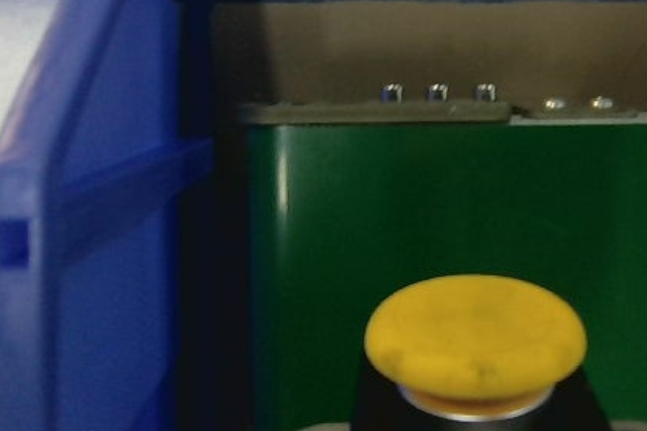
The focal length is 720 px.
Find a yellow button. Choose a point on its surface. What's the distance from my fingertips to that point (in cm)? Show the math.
Where the fingertips would meet: pixel (466, 392), depth ≈ 16.0 cm
Yellow button: pixel (453, 336), depth ≈ 13.5 cm
Ahead = object depth - fingertip depth = 13.5 - 16.0 = -2.5 cm
Right of the fingertips ≈ -0.4 cm
Down from the fingertips ≈ -1.9 cm
Straight-line distance = sqrt(ahead^2 + right^2 + down^2) = sqrt((-2.5)^2 + (-0.4)^2 + (-1.9)^2) = 3.2 cm
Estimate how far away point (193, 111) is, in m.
0.274
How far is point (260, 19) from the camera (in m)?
0.273
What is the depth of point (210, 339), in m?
0.281
